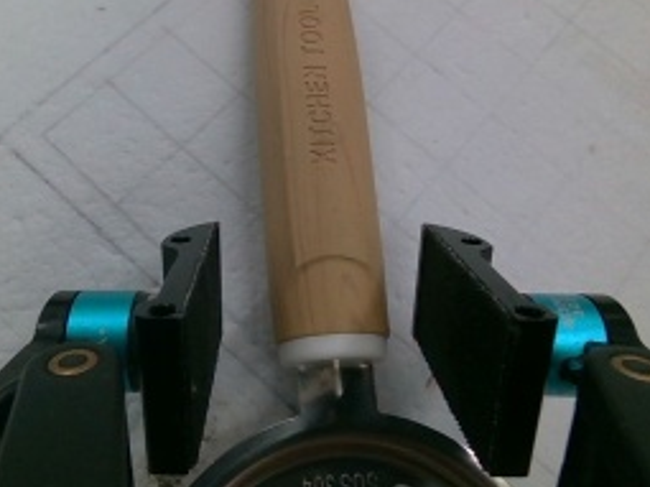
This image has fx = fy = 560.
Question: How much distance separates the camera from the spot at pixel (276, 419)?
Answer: 0.108 metres or so.

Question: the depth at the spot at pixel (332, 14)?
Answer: Roughly 0.120 metres from the viewpoint.

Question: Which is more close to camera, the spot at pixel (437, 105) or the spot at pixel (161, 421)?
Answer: Pretty sure it's the spot at pixel (161, 421).

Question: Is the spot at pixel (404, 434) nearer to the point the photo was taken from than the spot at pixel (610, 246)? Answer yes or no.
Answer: yes

